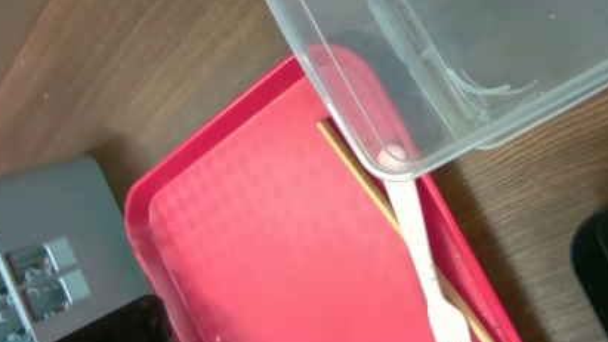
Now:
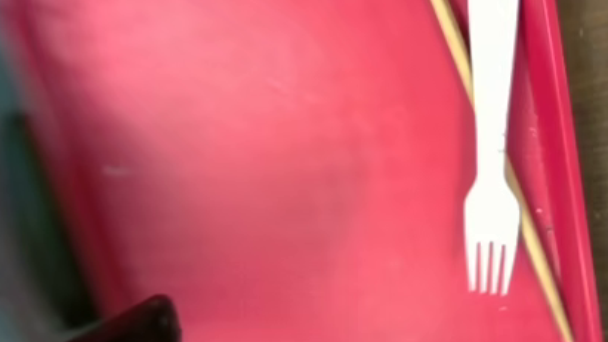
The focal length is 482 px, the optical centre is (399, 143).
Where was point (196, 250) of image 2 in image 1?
out of view
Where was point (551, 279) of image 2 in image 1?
out of view
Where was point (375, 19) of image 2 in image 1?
[339, 205]
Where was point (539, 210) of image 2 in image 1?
[484, 314]
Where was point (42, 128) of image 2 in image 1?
[171, 318]
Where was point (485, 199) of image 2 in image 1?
[438, 315]
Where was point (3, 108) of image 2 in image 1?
hidden
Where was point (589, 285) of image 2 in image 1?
out of view
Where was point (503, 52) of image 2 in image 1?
[414, 211]
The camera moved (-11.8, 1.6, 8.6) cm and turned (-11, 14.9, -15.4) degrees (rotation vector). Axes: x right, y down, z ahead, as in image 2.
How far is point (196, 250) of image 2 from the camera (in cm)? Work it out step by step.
Match in image 1: out of view, so can't triangulate
Depth by eye ~ 29.6 cm
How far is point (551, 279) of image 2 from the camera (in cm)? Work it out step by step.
Match in image 1: out of view, so can't triangulate
Depth by eye ~ 23.7 cm
